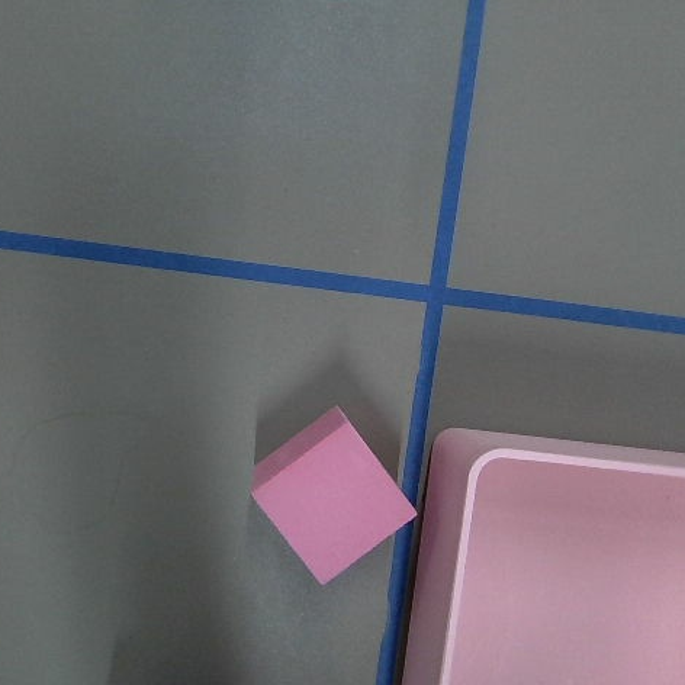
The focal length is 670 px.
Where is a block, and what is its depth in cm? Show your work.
Location: (324, 489)
Edges: (280, 532), (377, 459)
Apparent size = √((377 − 280)² + (532 − 459)²) = 121 px
Physical size ≈ 6.0 cm
Depth = focal length × physical size / apparent size = 670 × 6.0 / 121 = 33.2 cm
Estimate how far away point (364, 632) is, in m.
0.402
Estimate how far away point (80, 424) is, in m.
0.388
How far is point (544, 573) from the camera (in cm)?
40.2
